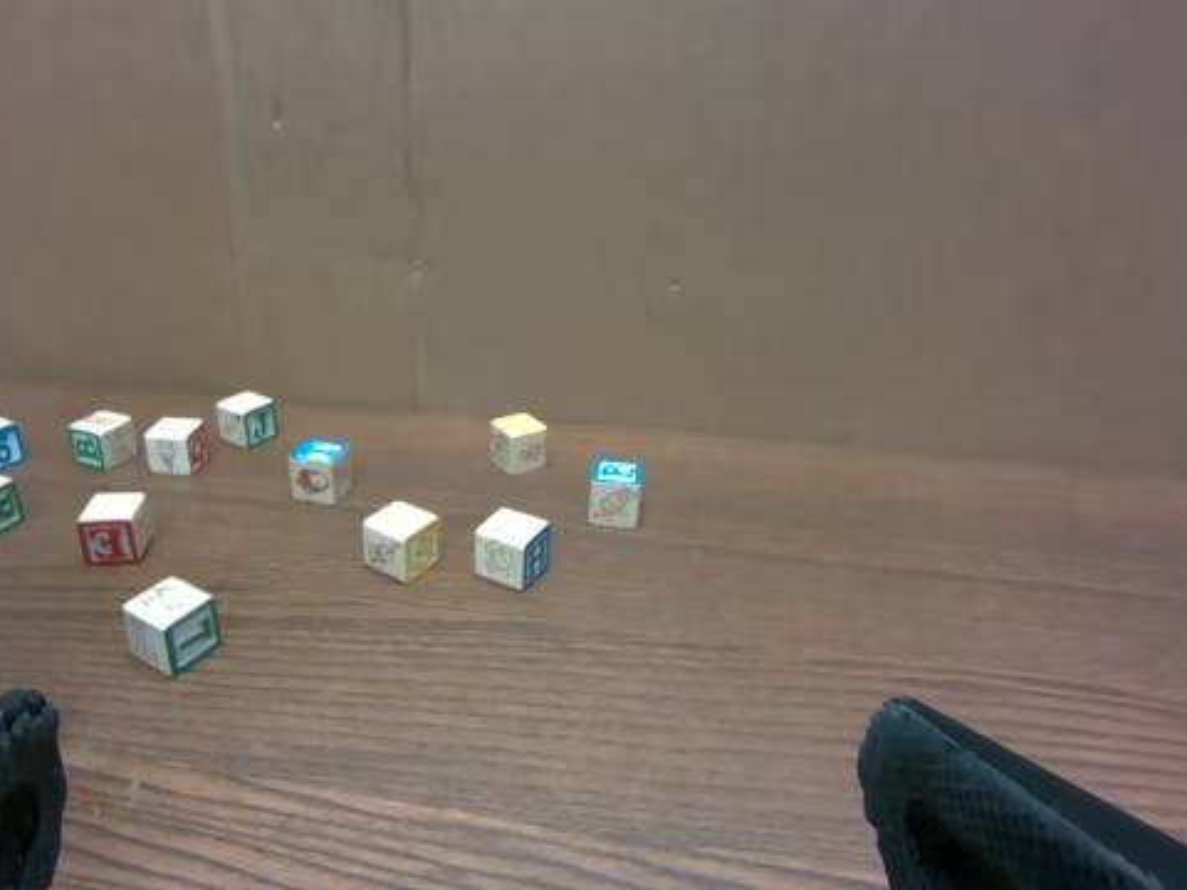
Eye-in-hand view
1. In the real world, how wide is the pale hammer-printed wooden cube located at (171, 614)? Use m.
0.042m.
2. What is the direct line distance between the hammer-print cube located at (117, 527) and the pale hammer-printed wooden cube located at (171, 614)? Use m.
0.105m.
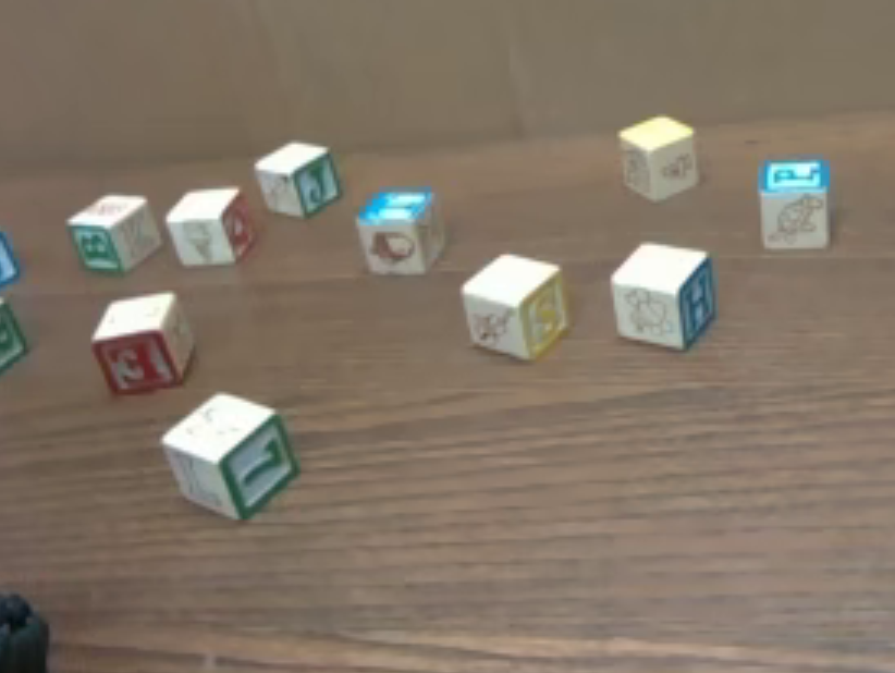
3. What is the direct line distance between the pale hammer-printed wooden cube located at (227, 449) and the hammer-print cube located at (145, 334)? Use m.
0.108m.
